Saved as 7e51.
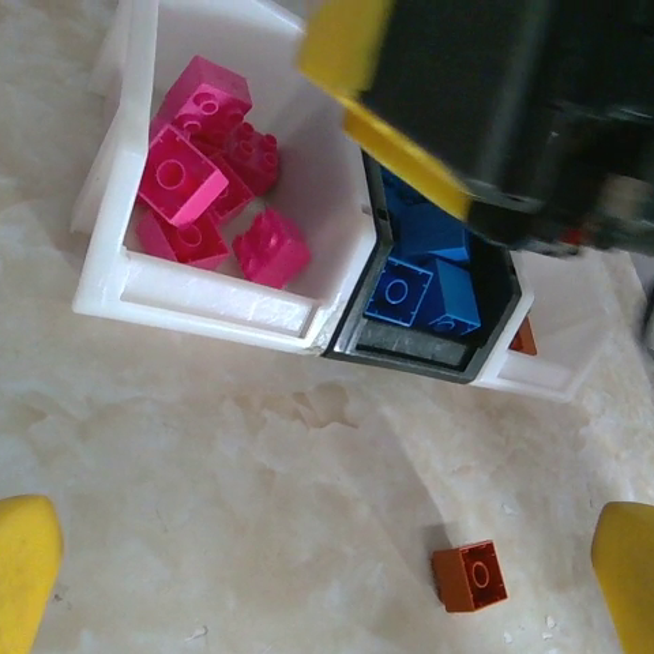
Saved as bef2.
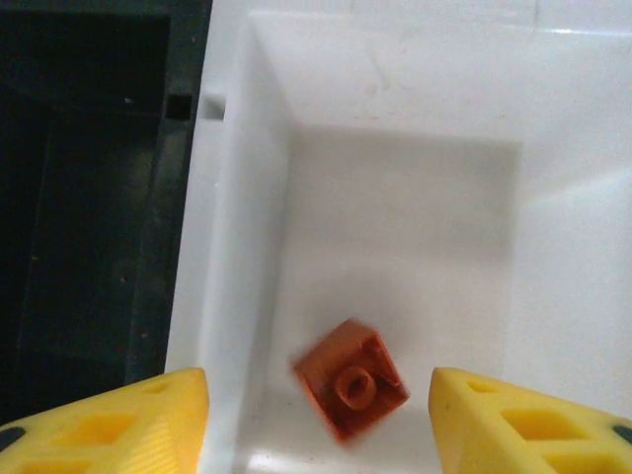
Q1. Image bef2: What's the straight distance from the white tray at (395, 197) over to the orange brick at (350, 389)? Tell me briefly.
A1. 8.0 centimetres

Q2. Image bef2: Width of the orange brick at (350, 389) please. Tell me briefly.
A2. Just about 3.4 centimetres.

